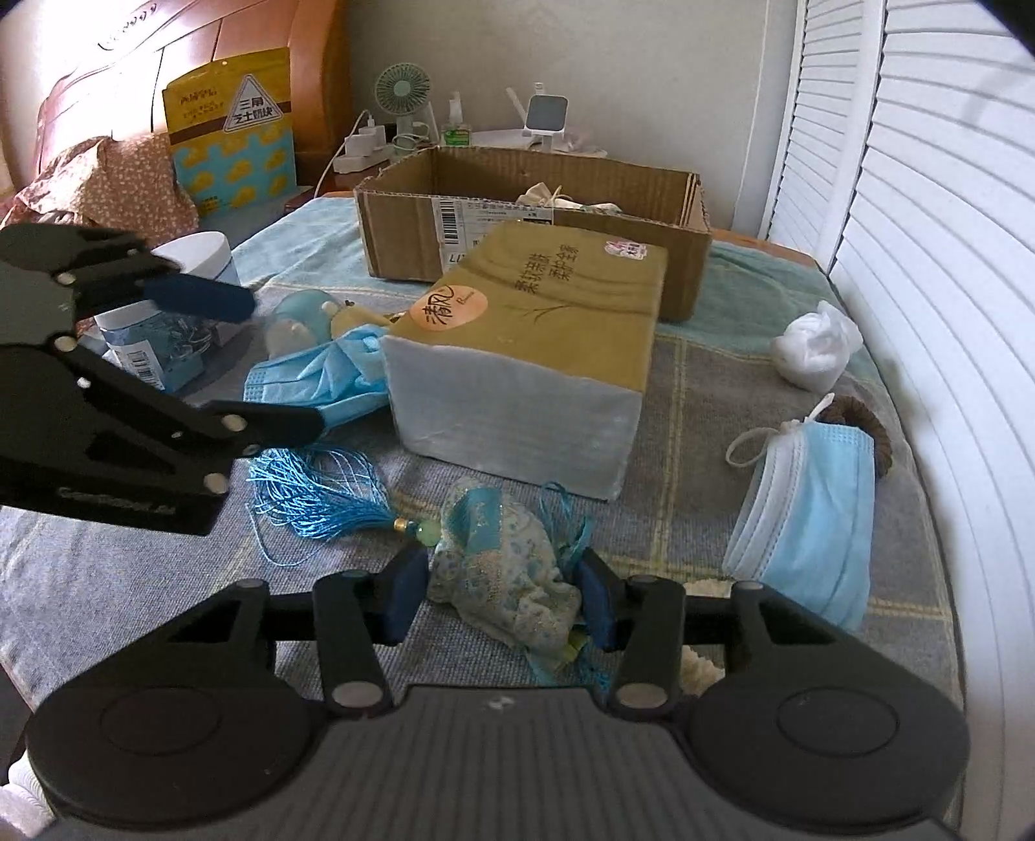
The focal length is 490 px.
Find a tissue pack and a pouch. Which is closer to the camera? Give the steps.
Tissue pack: pixel (536, 310), depth: about 17.7 cm
Pouch: pixel (510, 570), depth: about 12.7 cm
Compare the depths: 12.7 < 17.7
Answer: pouch
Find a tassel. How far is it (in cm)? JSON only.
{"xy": [323, 491], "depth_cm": 18.4}
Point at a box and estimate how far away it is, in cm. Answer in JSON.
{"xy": [517, 214], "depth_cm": 25.9}
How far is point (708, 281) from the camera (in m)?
0.325
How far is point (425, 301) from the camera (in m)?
0.182
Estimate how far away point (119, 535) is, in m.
0.174
